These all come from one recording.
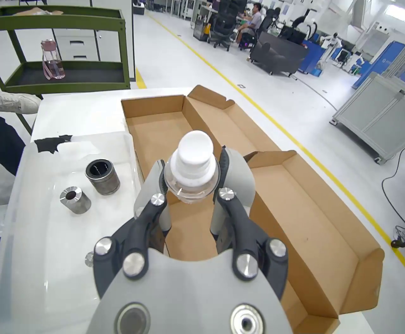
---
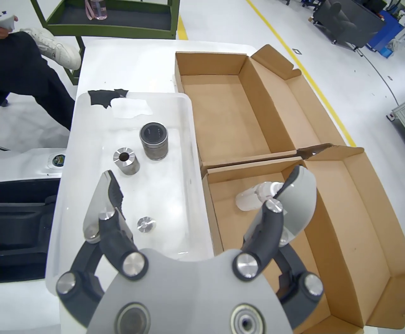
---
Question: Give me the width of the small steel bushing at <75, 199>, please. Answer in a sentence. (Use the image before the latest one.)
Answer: I'd put it at 1.5 inches.

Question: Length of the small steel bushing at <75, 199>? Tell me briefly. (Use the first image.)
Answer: around 2.3 inches

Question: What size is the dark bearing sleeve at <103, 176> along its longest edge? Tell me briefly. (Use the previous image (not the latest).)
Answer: Best guess, 3.2 inches.

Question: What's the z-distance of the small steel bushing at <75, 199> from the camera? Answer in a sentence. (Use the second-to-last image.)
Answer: Its depth is about 10.7 inches.

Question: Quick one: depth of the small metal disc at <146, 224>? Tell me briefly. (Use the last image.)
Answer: About 9.2 inches.

